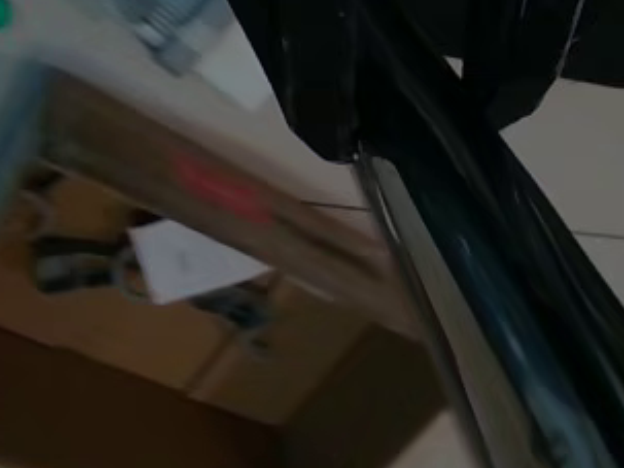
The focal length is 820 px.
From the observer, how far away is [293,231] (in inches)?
26.68

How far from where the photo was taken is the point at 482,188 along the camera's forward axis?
0.265 ft

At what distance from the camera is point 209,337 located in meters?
0.802

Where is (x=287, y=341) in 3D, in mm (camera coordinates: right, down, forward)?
(-25, 107, 826)

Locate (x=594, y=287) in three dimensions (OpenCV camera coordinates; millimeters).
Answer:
(26, 5, 76)

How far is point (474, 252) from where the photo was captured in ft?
0.252

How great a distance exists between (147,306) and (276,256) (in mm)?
201

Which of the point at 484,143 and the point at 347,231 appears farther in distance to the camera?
the point at 347,231

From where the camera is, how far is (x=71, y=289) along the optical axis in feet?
2.315

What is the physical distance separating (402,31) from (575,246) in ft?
0.124

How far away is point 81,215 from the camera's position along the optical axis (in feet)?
2.275

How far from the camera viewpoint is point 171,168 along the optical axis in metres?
0.629

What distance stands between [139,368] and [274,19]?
0.762 m

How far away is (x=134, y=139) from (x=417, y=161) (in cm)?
56.6

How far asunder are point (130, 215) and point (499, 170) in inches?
25.31

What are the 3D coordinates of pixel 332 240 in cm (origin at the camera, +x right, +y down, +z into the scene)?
(1.7, 0.5, 71.5)

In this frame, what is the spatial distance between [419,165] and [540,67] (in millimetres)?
16

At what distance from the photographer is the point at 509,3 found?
3.00 inches

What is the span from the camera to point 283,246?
25.12 inches
